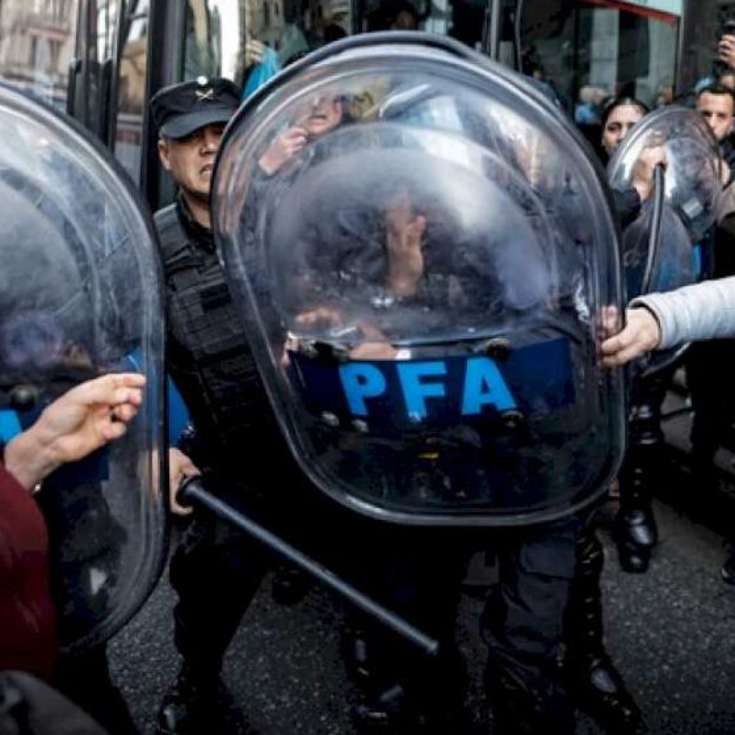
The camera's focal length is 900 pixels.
Checking: how far is the transparent riot shield at [37, 307] from my camera right now in metres? Number only. Answer: 1.10
How far away from the viewer does the baseball cap at [193, 106] sit in metres? Number only. Answer: 2.04
